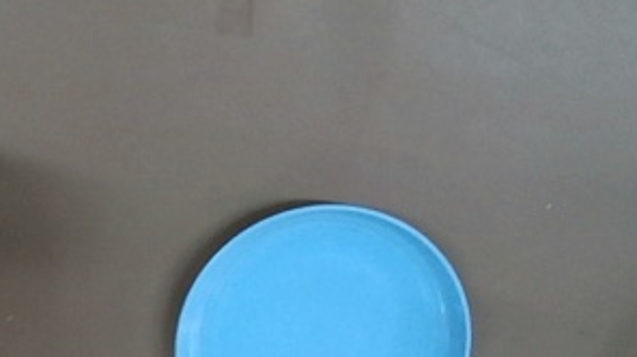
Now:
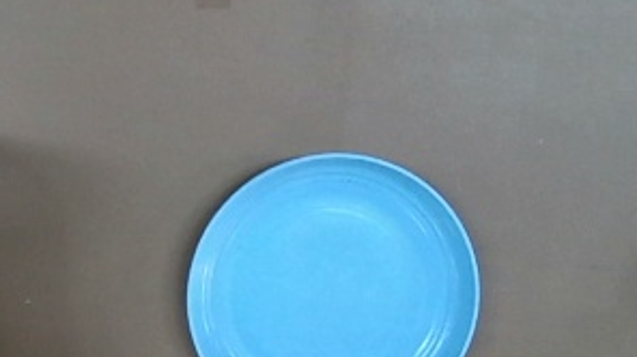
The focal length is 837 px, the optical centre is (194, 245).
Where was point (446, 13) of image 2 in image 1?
[473, 68]
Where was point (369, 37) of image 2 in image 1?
[391, 84]
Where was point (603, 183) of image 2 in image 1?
[604, 253]
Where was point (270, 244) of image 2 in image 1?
[265, 285]
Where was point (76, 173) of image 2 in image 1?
[72, 194]
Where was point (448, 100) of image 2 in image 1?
[463, 156]
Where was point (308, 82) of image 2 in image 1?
[323, 124]
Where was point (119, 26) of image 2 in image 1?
[131, 46]
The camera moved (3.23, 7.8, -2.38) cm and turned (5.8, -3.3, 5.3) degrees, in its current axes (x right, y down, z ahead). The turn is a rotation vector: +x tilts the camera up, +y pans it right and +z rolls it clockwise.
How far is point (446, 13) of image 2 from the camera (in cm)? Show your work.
Match in image 1: (473, 68)
Lens distortion: small
With the camera's turn undone = (473, 68) rotated by (-5.8, 3.3, -5.3) degrees = (508, 125)
Parallax in y = 125 - 13 = 112 px
Pixels from centre = 125 - 245 = -120 px
Depth = (focal length * move down - pixels from centre * move ahead) / parallax = (837 * 7.8 - (-120) * (-2.38)) / 112 = (6528.6 - 285.6) / 112 = 6243 / 112 = 55.7 cm
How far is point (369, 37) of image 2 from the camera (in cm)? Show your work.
Match in image 1: (391, 84)
Lens distortion: small
With the camera's turn undone = (391, 84) rotated by (-5.8, 3.3, -5.3) degrees = (427, 149)
Parallax in y = 149 - 37 = 112 px
Pixels from centre = 149 - 245 = -96 px
Depth = (focal length * move down - pixels from centre * move ahead) / parallax = (837 * 7.8 - (-96) * (-2.38)) / 112 = (6528.6 - 228.48) / 112 = 6300.12 / 112 = 56.3 cm
